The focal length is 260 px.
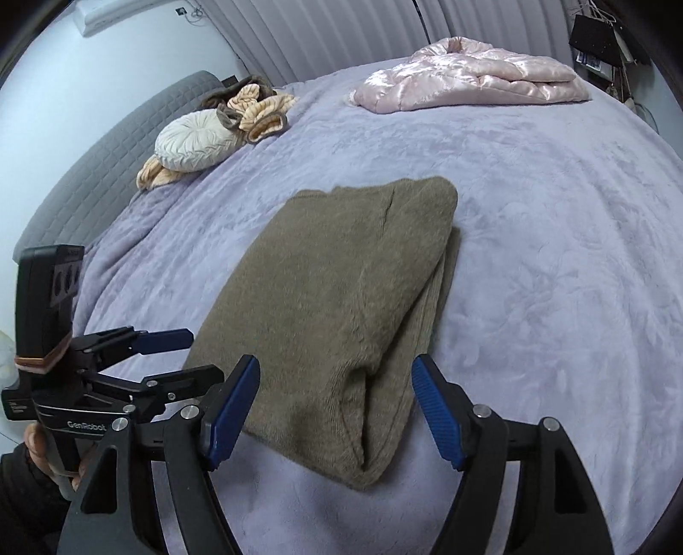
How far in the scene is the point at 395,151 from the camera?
1.127 feet

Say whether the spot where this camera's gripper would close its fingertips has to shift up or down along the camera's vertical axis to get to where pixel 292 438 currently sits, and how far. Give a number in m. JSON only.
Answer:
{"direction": "down", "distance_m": 0.057}

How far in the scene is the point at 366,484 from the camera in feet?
0.405

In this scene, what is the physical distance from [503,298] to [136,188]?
1456 mm

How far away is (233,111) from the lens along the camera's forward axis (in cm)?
71.2

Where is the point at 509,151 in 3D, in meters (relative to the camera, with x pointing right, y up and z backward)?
(0.228, 0.182, -0.250)

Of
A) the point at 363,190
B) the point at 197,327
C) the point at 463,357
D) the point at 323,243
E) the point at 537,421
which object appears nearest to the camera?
the point at 537,421

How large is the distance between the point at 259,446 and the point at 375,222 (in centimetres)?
22.4

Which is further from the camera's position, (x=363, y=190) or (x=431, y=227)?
(x=363, y=190)

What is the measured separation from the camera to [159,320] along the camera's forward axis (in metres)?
0.362

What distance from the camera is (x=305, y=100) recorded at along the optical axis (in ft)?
2.587

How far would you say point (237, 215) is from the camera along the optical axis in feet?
1.450

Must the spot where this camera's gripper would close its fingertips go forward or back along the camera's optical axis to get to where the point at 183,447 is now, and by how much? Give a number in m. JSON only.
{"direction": "back", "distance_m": 0.073}

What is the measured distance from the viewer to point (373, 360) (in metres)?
0.156

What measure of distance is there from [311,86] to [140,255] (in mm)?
1058

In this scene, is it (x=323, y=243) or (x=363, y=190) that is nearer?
(x=323, y=243)

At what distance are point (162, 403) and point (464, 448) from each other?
0.493ft

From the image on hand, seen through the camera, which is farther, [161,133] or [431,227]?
[161,133]

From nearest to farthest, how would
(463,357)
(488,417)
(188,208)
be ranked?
(488,417)
(463,357)
(188,208)

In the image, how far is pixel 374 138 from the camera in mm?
400

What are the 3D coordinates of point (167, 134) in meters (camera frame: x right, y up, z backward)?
(-0.596, 0.559, -0.668)

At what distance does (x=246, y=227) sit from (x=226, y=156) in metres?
0.524

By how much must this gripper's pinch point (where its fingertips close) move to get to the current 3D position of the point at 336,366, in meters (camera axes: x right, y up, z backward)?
(0.000, -0.011, -0.029)

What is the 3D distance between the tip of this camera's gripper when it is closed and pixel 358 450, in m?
0.057

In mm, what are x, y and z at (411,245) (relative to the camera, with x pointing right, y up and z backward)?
(57, 34, -189)

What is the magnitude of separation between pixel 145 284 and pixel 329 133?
1.699 ft

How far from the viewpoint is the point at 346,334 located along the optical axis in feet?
0.557
